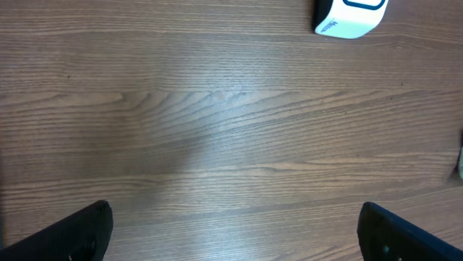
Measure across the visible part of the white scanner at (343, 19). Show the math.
True span ≈ 9.7 cm
Edges: (315, 19), (381, 19)
Apparent span = 381 - 315 = 66 px
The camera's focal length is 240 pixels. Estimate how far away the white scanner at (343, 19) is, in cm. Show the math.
Depth = focal length × true span / apparent span = 240 × 9.7 / 66 = 35.3 cm
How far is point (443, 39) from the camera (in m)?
0.46
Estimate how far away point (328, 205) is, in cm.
42.6
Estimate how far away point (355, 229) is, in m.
0.44
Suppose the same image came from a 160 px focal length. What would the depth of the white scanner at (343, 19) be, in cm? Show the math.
Depth = focal length × true span / apparent span = 160 × 9.7 / 66 = 23.5 cm
